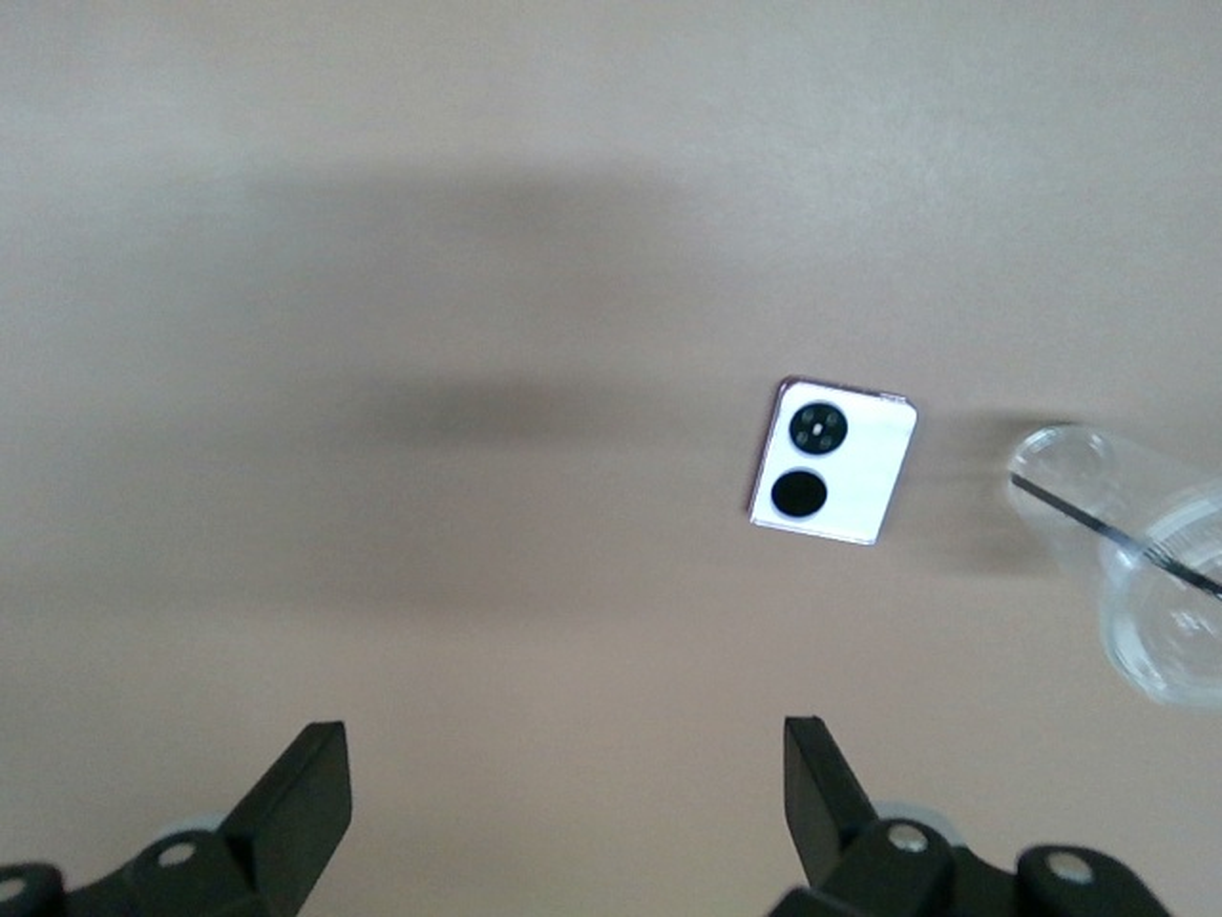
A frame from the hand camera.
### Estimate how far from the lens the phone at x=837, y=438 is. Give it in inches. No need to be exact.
16 inches.

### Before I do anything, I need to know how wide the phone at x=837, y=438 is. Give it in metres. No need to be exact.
0.08 metres.

